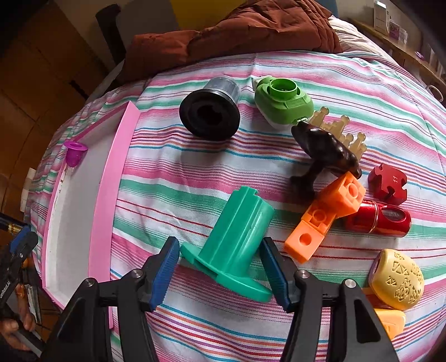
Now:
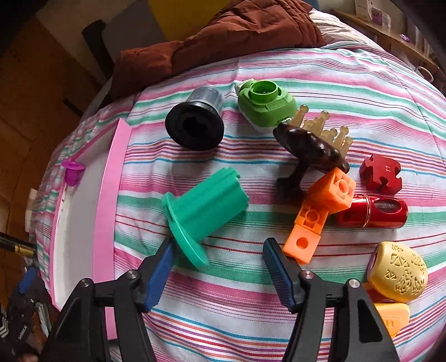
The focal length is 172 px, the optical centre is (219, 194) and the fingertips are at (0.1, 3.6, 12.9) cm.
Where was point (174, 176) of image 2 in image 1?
[184, 164]
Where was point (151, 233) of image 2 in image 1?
[154, 221]
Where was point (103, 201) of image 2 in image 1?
[105, 185]
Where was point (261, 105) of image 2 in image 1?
[280, 102]
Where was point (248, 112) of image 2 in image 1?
[265, 107]
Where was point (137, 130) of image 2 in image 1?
[145, 115]
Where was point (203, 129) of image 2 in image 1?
[218, 118]
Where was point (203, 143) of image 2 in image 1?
[217, 133]
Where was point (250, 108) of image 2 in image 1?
[267, 103]
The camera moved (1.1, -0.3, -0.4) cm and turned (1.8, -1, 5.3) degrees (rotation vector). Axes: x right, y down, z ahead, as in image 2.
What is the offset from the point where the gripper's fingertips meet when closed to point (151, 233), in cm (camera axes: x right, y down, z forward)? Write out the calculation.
Match in image 1: (154, 221)
Lens distortion: small
With the camera's turn undone = (154, 221) rotated by (-1.8, 1, -5.3) degrees = (160, 232)
Parallax in x = 160 − 151 = 9 px, too small to triangulate
Estimated depth ≈ 15.3 cm
Right of the camera ≈ -6.5 cm
Down from the camera ≈ 3.8 cm
From the fingertips = (right, down, depth) − fingertips = (-6.5, 3.8, 15.3) − (0.1, 3.6, 12.9) = (-6.6, 0.2, 2.4) cm
Between the fingers? no
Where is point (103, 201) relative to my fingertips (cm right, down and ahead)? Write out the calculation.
Match in image 1: (105, 185)
Lens distortion: too large to triangulate
Estimated depth ≈ 16.2 cm
Right of the camera ≈ -13.1 cm
Down from the camera ≈ 0.8 cm
From the fingertips = (right, down, depth) − fingertips = (-13.1, 0.8, 16.2) − (0.1, 3.6, 12.9) = (-13.2, -2.8, 3.3) cm
Between the fingers? no
